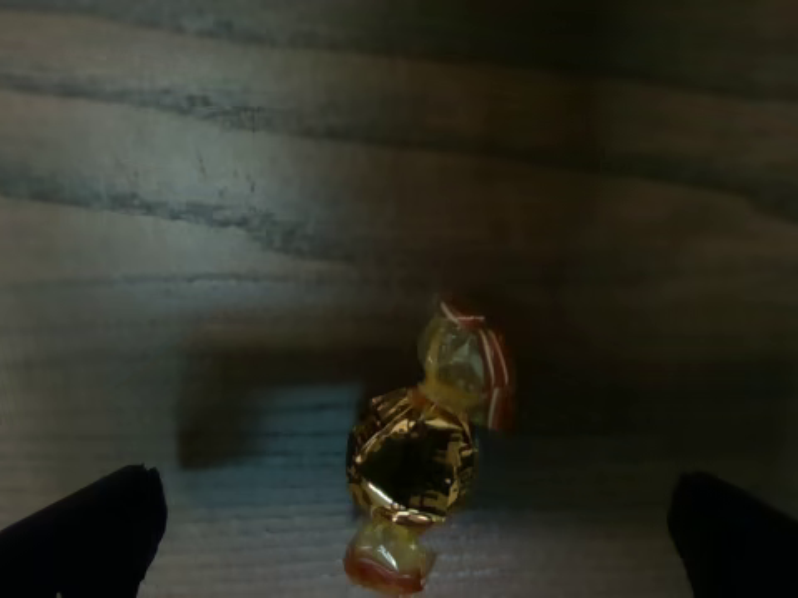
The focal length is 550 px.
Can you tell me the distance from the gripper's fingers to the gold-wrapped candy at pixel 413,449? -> 0.9 cm
